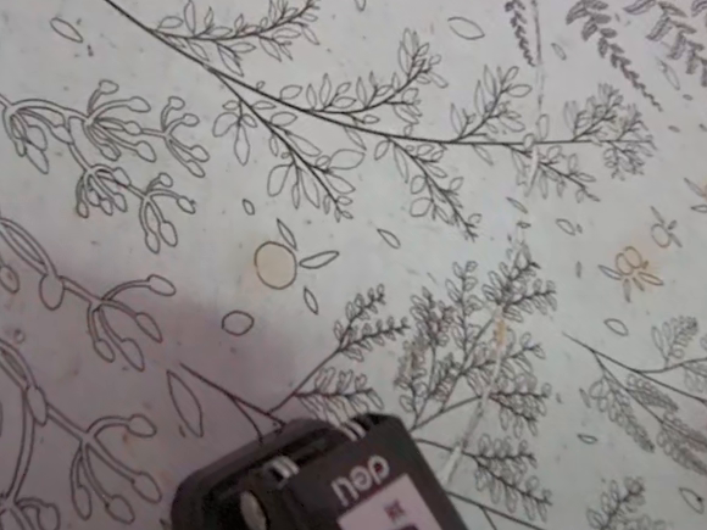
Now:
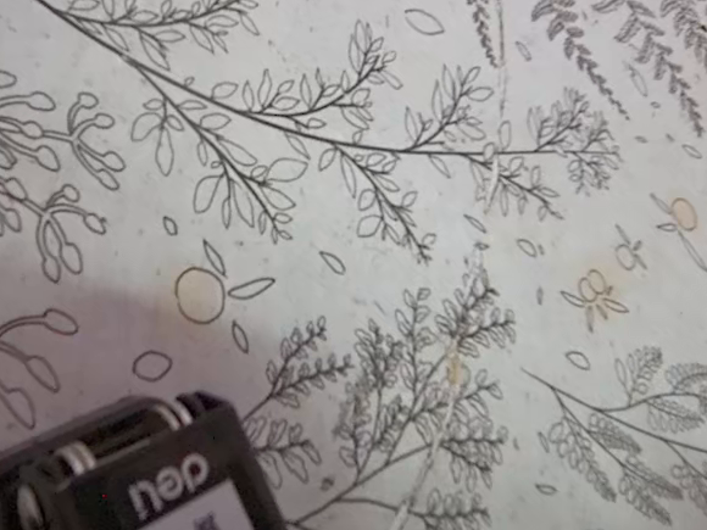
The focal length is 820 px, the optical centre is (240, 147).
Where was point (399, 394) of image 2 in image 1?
[451, 352]
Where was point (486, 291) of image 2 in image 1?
[529, 265]
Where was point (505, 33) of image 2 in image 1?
[541, 36]
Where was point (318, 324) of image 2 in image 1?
[378, 291]
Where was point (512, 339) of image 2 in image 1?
[554, 307]
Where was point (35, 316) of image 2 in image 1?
[141, 280]
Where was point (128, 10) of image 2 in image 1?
[207, 26]
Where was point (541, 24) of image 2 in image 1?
[576, 27]
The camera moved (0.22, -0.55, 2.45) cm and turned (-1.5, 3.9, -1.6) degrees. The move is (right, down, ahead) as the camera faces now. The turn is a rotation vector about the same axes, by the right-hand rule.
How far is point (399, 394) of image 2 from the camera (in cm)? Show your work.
In image 1: (451, 352)
Lens distortion: small, but non-square pixels can throw off triangulation
Depth by eye ≈ 14.8 cm
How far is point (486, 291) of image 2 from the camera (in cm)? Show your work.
In image 1: (529, 265)
Lens distortion: small, but non-square pixels can throw off triangulation
Depth by eye ≈ 16.5 cm
